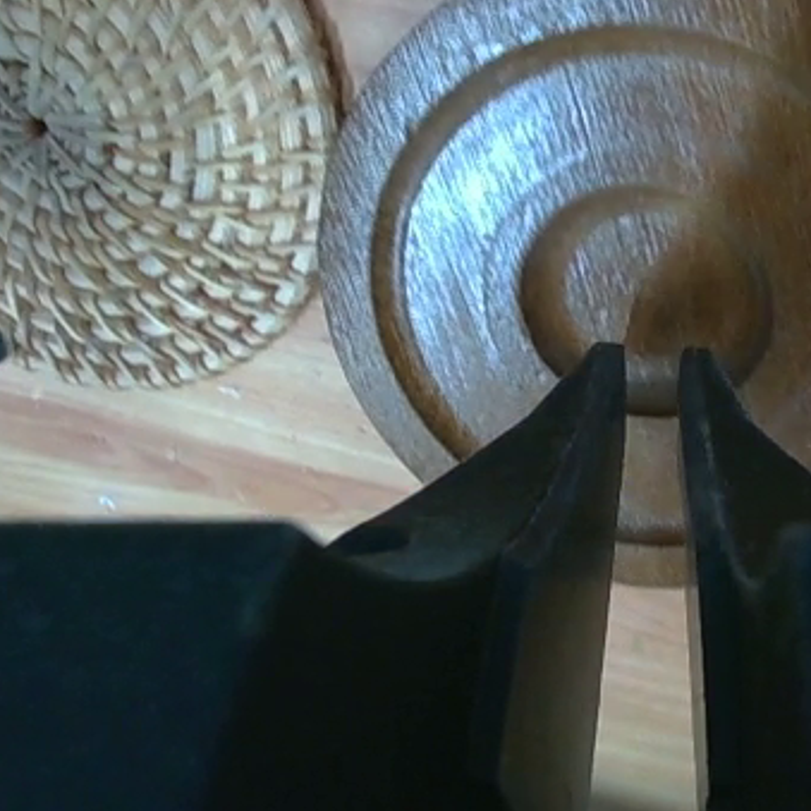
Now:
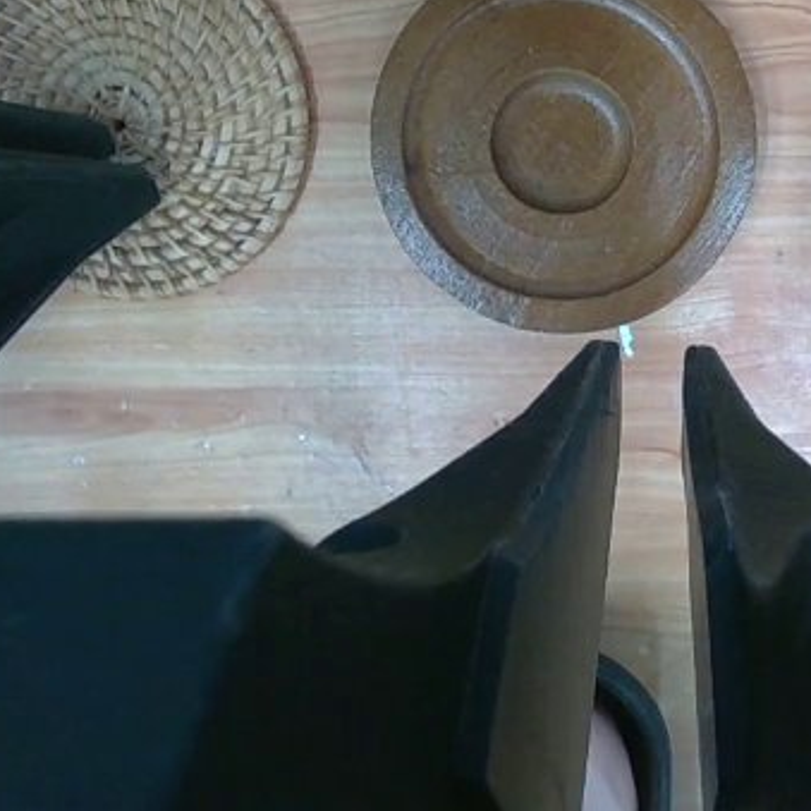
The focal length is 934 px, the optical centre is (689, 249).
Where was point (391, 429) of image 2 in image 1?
hidden
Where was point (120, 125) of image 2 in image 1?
moved
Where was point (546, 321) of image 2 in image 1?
out of view
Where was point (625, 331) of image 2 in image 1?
out of view
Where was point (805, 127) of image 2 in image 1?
out of view
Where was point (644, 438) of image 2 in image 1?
out of view
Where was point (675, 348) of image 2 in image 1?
out of view
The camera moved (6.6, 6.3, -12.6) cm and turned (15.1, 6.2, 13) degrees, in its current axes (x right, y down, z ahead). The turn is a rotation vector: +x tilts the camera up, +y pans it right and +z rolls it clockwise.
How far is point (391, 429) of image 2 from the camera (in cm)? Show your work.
In image 1: hidden, so can't triangulate
Estimated depth ≈ 28.3 cm
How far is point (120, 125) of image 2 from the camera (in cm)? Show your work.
In image 1: it moved, so can't triangulate
Estimated depth ≈ 26.7 cm
